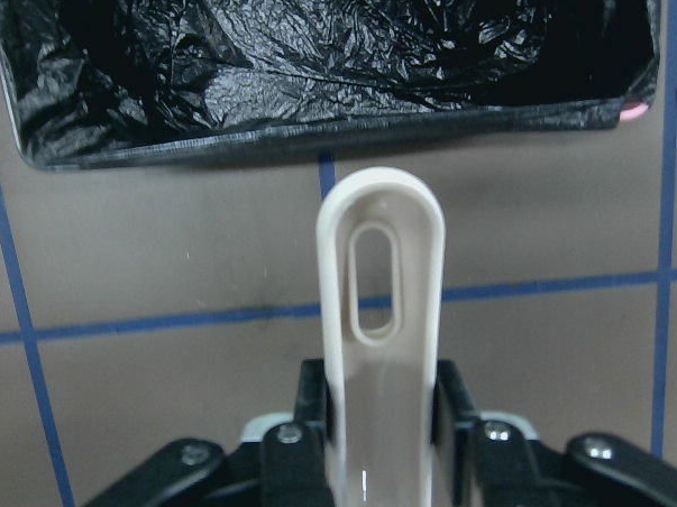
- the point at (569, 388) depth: 15.8 inches
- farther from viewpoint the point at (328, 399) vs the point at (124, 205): The point at (124, 205)
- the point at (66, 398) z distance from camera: 16.0 inches
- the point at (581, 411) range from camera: 16.0 inches
